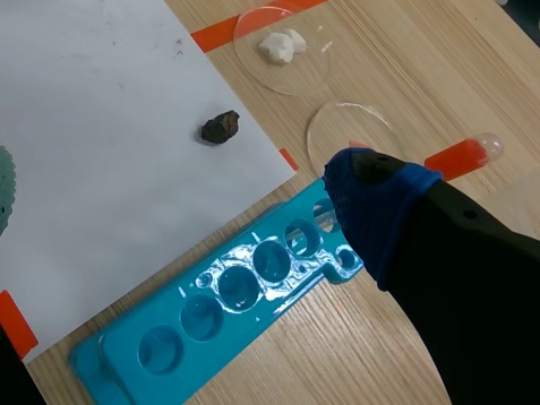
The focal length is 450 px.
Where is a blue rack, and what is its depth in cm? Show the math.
Pixel: (229, 302)
Edges: (190, 268), (245, 345)
Size in the image = sqrt((245 - 190)**2 + (345 - 268)**2) = 95 px
Actual size ~ 5.2 cm
Distance = focal length * actual size / size in the image = 450 * 5.2 / 95 = 24.6 cm
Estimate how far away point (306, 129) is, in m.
0.35
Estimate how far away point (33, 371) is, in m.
0.23
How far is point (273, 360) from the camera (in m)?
0.27
